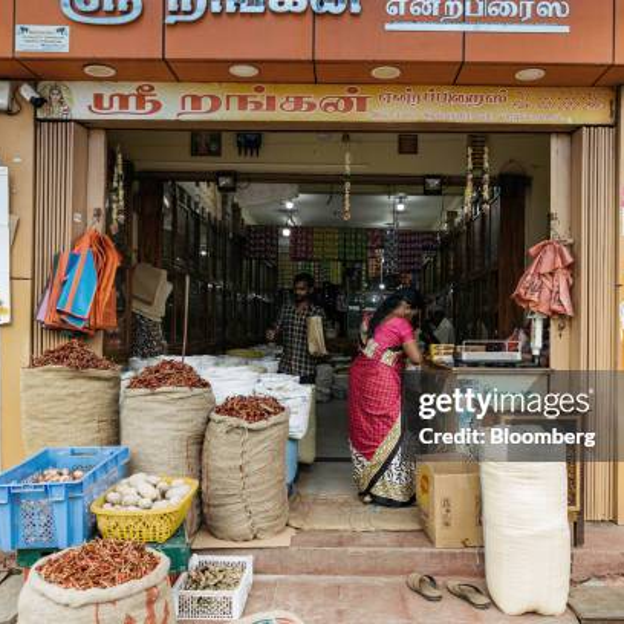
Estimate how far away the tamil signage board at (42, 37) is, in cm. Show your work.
Opposite edges: (14, 38), (69, 39)
Real size ≈ 38.9 cm
Size in pixels = √((69 − 14)² + (39 − 38)²) = 55 px
Focal length ≈ 620 px
Distance from the camera = focal length × real size ÷ size in pixels = 620 × 38.9 ÷ 55 = 438.5 cm
